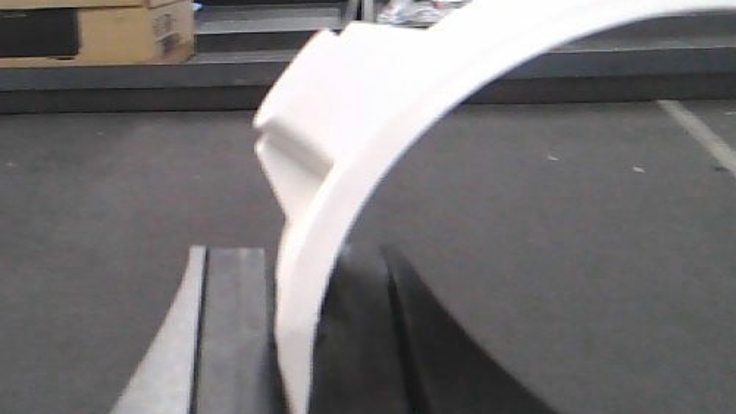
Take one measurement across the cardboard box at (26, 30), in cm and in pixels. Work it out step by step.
Actual size ≈ 8.1 cm
Edge pixels: (25, 11), (28, 66)
Apparent size = √((28 − 25)² + (66 − 11)²) = 55 px
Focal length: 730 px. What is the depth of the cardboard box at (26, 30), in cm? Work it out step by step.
Depth = focal length × actual size / apparent size = 730 × 8.1 / 55 = 107.5 cm
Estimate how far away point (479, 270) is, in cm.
67.6
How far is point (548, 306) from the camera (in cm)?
62.8
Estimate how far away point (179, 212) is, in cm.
80.9
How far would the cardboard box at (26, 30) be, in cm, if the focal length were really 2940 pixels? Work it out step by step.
Depth = focal length × actual size / apparent size = 2940 × 8.1 / 55 = 433.0 cm
